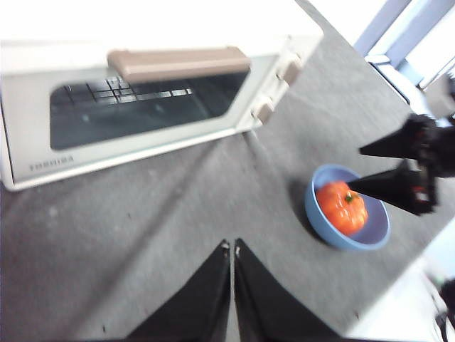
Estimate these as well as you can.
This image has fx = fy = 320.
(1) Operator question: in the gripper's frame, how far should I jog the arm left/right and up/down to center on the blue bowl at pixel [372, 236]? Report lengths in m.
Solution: right 0.205 meters, down 0.186 meters
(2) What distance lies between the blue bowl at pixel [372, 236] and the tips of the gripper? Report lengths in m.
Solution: 0.408 meters
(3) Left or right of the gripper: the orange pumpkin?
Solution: right
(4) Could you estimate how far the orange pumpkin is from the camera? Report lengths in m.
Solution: 0.466 meters
